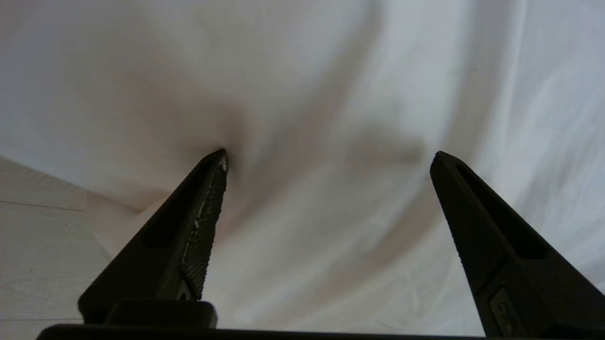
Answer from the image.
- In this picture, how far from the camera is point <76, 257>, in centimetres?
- ~54.3cm
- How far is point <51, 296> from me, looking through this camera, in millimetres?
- ~528mm
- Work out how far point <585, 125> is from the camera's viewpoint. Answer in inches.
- ~6.5in
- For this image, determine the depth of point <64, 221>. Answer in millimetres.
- ~534mm
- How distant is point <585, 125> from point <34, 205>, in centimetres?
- ~70.2cm
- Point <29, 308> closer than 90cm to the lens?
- Yes
